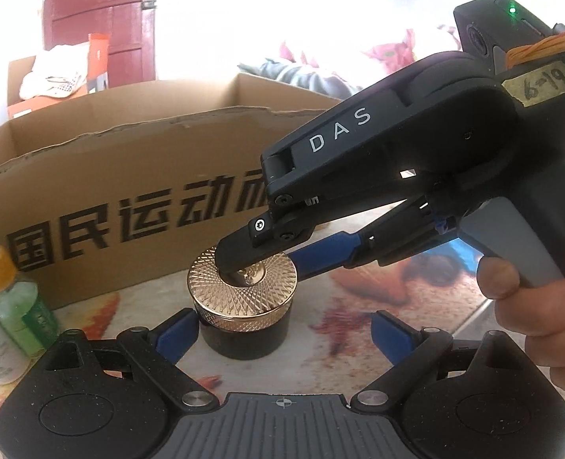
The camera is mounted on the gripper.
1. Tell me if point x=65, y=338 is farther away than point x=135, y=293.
Nope.
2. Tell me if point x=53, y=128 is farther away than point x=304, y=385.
Yep.
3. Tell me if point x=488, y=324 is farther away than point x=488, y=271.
Yep.
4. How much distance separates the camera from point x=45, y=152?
11.0 centimetres.
